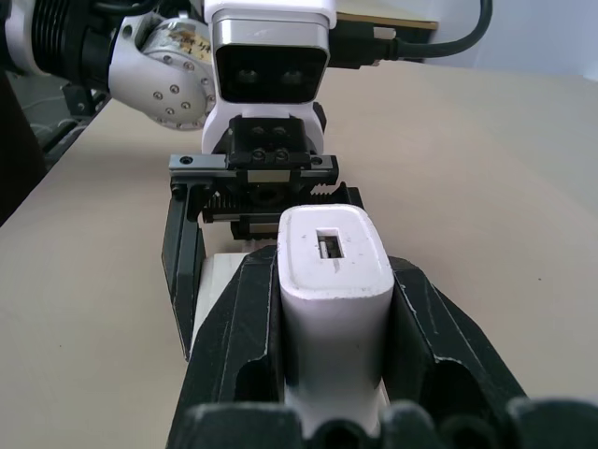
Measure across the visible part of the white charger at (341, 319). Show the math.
Real size ≈ 2.0 cm
Edges: (284, 319), (387, 319)
Apparent size = 387 − 284 = 103 px
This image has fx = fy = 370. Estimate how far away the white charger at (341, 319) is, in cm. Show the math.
Distance = focal length × real size / apparent size = 370 × 2.0 / 103 = 7.2 cm
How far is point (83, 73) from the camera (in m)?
0.231
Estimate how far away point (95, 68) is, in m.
0.226
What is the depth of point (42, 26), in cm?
21.6
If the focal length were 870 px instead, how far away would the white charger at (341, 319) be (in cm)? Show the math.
Distance = focal length × real size / apparent size = 870 × 2.0 / 103 = 16.9 cm
